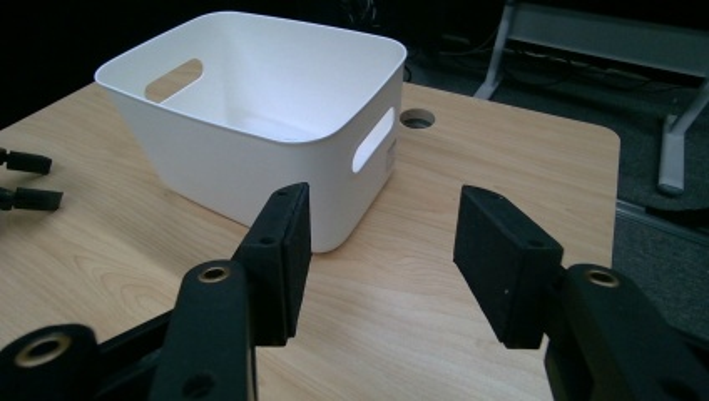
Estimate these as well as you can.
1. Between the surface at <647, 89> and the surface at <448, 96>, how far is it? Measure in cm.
~163.1 cm
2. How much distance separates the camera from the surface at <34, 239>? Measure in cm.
~39.0 cm
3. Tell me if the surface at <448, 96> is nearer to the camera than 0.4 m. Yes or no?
no
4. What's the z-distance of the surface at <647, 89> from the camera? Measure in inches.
~63.7 in
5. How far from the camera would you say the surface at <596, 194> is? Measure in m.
~0.395 m
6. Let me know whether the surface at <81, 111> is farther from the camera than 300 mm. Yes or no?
yes
